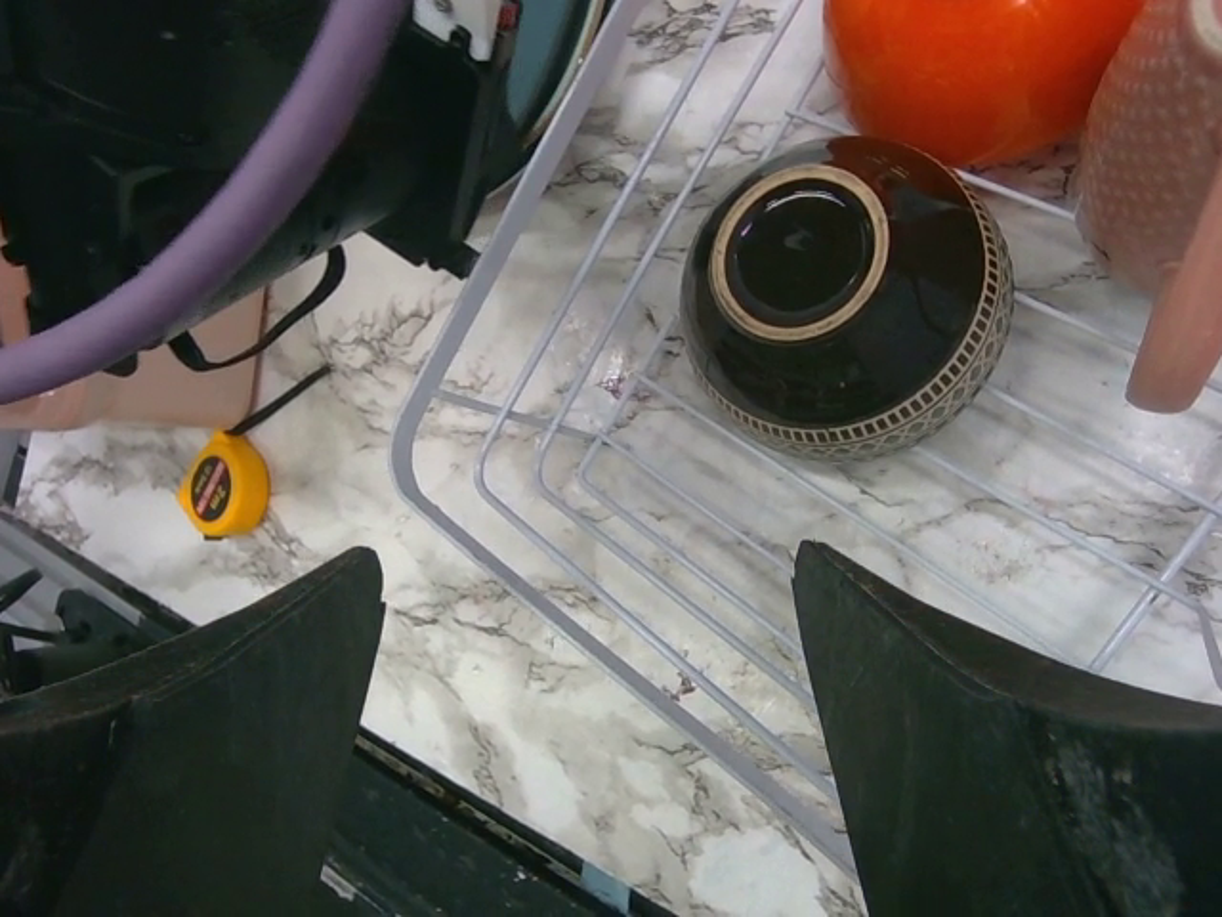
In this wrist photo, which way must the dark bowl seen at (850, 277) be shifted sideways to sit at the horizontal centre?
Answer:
left
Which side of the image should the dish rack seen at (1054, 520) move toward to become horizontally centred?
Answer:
left
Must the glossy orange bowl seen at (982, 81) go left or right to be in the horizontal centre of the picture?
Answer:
left
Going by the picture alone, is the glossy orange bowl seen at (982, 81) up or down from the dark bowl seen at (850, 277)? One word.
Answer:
up
